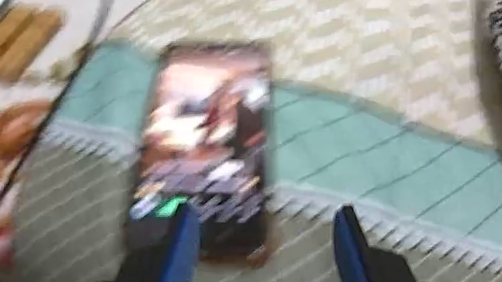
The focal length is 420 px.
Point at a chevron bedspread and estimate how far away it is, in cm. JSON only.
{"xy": [359, 19], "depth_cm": 34.1}
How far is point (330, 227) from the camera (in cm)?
22.3
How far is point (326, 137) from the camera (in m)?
0.263
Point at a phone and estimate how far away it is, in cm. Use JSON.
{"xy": [207, 153], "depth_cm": 24.2}
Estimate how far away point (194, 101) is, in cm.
26.7
